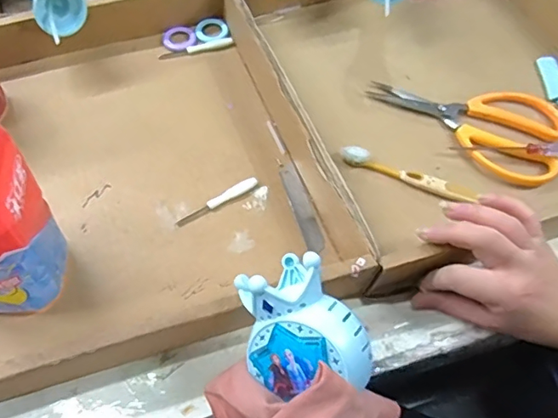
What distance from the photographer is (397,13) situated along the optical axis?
24.33 inches

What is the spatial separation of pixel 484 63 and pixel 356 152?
0.201 m

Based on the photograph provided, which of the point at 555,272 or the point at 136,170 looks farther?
the point at 136,170

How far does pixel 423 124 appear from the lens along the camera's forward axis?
0.541 m

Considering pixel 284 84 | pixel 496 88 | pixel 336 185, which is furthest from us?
pixel 496 88

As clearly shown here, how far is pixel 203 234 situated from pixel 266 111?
0.155 m

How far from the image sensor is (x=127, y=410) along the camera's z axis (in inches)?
14.38

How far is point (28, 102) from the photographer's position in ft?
1.650

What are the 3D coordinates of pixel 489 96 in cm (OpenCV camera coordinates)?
(21.0, -11.3, 55.8)

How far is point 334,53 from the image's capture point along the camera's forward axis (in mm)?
580

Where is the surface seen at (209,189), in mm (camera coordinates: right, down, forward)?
(-67, -18, 473)

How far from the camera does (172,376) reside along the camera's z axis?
15.13 inches

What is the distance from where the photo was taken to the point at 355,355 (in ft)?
1.034

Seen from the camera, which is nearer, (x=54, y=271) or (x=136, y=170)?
(x=54, y=271)

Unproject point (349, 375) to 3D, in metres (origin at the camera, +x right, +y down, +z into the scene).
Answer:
(0.041, 0.101, 0.308)

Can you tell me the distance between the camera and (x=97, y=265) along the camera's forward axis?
421mm

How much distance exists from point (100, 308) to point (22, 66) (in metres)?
0.301

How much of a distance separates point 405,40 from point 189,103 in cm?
25.5

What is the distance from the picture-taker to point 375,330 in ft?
1.401

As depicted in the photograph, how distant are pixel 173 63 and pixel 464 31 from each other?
33.4 centimetres

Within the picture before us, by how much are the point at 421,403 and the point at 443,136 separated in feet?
2.499

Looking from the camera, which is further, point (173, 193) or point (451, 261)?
point (173, 193)

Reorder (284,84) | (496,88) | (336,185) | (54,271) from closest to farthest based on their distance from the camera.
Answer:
(54,271)
(336,185)
(284,84)
(496,88)
